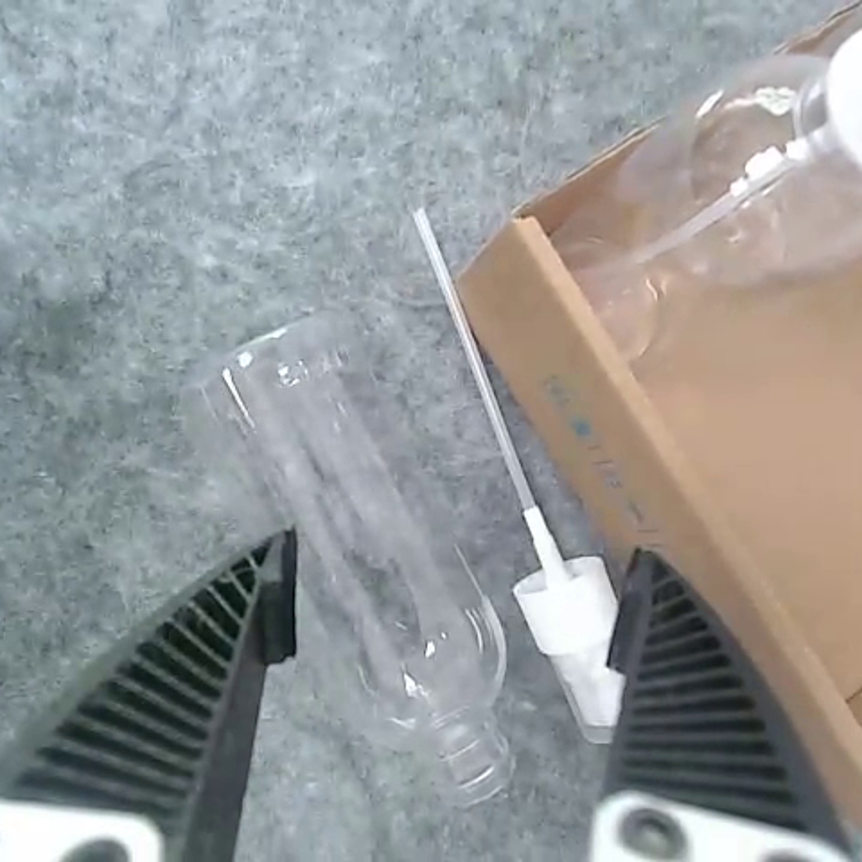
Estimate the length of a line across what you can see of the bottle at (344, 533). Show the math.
Real size ≈ 14.3 cm
Edge pixels: (246, 343), (482, 799)
Size in the image = √((482 - 246)² + (799 - 343)²) = 513 px
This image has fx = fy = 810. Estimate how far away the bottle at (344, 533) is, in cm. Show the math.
Distance from the camera = focal length · real size / size in the image = 810 · 14.3 / 513 = 22.6 cm
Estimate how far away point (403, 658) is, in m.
0.215
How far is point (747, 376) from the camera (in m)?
0.271
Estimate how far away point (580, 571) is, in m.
0.210
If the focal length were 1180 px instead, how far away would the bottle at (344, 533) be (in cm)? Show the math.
Distance from the camera = focal length · real size / size in the image = 1180 · 14.3 / 513 = 32.9 cm
